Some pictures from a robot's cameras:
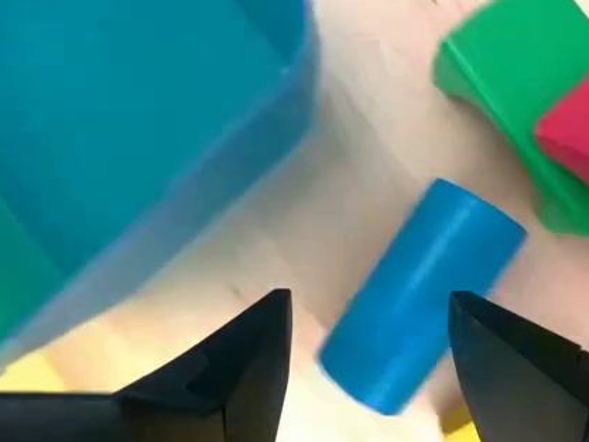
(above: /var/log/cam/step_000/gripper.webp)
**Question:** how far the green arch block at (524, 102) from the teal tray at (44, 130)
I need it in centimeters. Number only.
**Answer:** 15.2

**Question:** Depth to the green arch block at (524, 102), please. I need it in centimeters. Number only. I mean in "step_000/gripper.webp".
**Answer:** 10.4

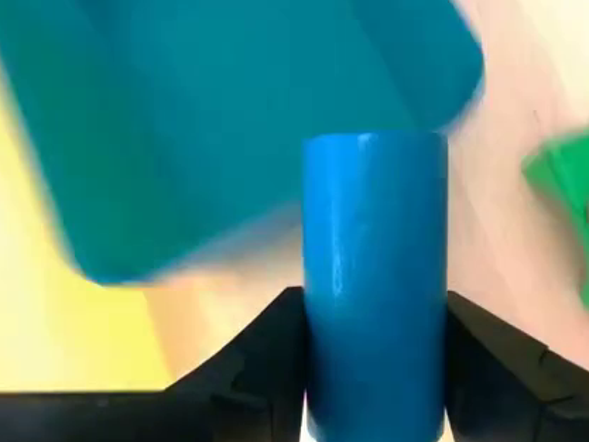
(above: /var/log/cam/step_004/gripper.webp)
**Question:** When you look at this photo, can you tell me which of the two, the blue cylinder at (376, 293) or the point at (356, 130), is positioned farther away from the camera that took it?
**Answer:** point at (356, 130)

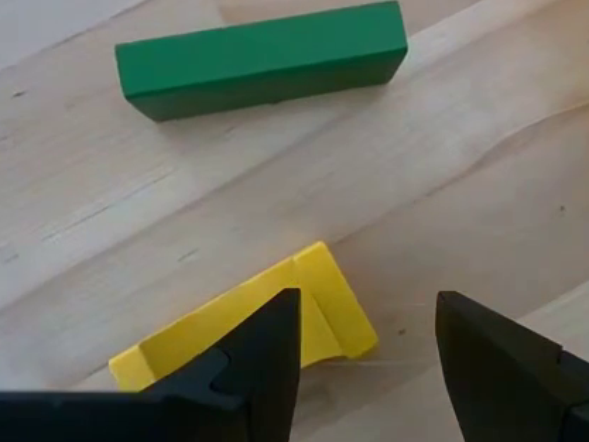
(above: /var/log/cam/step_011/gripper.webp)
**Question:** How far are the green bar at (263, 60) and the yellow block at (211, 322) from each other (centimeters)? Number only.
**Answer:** 7.1

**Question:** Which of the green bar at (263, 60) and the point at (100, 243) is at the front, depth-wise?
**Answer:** green bar at (263, 60)

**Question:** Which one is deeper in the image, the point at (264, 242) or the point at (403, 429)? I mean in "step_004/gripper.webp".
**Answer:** point at (264, 242)

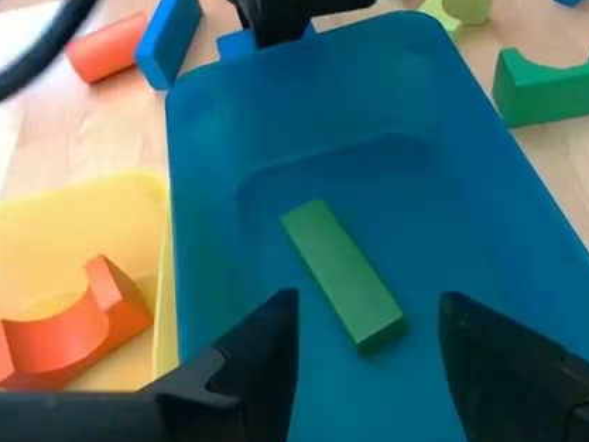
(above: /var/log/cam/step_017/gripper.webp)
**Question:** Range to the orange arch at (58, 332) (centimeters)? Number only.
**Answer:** 20.8

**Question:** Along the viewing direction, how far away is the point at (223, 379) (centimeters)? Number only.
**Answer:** 6.5

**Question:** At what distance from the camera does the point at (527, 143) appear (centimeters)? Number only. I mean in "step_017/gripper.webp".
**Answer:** 23.4

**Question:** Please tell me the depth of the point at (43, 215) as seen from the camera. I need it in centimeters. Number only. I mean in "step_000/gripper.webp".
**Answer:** 16.3

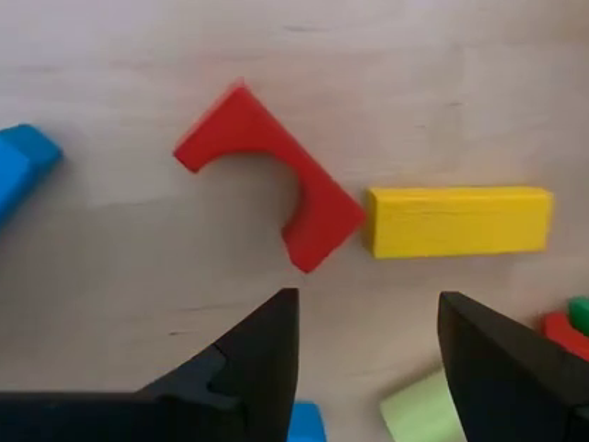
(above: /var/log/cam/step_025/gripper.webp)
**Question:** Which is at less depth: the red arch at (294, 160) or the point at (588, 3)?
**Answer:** red arch at (294, 160)

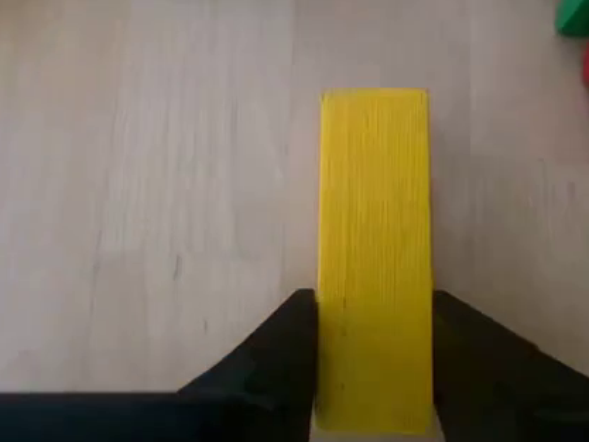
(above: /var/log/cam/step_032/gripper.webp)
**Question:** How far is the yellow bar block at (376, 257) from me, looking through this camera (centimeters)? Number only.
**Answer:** 9.4

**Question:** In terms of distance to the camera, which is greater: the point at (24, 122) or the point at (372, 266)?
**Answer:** point at (24, 122)

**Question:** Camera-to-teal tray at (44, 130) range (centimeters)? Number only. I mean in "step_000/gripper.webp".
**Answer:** 16.3

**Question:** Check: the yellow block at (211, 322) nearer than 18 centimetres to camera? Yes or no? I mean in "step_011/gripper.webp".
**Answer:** yes

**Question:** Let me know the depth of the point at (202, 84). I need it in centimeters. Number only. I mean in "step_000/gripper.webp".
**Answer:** 15.1

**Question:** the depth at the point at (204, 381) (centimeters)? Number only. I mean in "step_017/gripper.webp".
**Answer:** 6.4

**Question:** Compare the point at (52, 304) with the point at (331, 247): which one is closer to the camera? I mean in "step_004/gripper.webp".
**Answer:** point at (331, 247)

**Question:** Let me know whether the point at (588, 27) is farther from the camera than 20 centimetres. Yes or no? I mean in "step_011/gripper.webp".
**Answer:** no

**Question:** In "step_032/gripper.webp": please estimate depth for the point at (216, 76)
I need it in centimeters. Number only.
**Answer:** 12.5

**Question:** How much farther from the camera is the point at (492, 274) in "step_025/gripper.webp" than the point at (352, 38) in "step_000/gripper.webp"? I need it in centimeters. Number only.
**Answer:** 6.1

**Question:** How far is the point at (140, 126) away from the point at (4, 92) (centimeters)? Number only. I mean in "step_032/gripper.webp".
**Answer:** 4.0

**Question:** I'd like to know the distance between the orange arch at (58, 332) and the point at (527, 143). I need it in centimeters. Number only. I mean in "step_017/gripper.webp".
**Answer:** 24.6

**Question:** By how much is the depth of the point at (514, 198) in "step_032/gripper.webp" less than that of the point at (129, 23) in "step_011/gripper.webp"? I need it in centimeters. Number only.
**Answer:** 3.3

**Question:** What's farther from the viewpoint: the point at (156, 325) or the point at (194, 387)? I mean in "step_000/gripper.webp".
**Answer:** point at (156, 325)

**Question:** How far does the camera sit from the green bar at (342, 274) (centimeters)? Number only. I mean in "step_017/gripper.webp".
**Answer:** 19.6

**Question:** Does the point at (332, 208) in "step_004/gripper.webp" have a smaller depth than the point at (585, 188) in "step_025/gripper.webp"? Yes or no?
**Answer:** yes

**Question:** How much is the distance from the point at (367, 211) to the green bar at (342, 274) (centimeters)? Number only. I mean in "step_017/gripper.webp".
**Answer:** 4.7

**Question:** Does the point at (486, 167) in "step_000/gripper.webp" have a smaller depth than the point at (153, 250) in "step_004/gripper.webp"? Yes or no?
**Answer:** yes

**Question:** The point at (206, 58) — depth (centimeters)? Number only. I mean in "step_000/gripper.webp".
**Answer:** 15.1

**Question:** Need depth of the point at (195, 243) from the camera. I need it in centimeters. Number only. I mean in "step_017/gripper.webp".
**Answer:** 17.7

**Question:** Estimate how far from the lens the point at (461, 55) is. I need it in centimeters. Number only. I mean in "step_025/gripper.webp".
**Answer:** 17.0

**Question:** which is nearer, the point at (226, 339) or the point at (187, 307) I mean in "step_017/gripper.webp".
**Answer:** point at (226, 339)

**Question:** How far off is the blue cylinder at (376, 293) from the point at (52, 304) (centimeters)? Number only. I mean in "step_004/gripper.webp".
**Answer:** 18.0

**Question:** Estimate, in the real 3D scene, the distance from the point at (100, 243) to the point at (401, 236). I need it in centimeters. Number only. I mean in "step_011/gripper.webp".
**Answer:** 9.3

